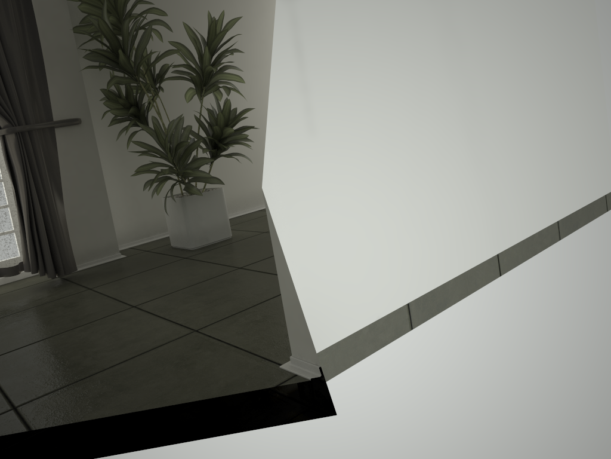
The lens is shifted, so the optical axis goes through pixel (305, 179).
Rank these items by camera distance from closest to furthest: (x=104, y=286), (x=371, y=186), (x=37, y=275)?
(x=371, y=186)
(x=104, y=286)
(x=37, y=275)

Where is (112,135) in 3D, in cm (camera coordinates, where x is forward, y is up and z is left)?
(392, 33, 144)

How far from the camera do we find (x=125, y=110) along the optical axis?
351 centimetres

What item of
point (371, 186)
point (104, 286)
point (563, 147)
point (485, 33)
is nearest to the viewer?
point (371, 186)

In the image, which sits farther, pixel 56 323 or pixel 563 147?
pixel 563 147

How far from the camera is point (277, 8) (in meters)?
1.54

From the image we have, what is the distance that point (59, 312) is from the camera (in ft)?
8.30

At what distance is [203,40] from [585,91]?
2.51m

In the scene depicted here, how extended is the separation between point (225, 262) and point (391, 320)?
1.38 meters

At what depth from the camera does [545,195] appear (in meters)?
2.56

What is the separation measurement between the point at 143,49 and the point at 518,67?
2241 millimetres

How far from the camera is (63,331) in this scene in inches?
87.3

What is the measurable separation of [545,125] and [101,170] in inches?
108

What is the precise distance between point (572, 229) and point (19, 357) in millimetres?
2617

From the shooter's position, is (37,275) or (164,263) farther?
(37,275)

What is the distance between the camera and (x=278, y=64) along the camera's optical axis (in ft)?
5.04

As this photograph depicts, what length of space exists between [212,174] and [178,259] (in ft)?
4.27

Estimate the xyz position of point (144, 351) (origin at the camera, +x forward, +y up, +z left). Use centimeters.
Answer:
(185, -60, 56)

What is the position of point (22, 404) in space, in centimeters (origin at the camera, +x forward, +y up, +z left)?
(159, -68, 85)

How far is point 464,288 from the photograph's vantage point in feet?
6.89

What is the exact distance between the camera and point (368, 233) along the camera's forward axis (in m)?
1.76

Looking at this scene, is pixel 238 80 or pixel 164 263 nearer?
pixel 164 263

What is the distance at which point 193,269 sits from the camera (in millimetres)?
2933
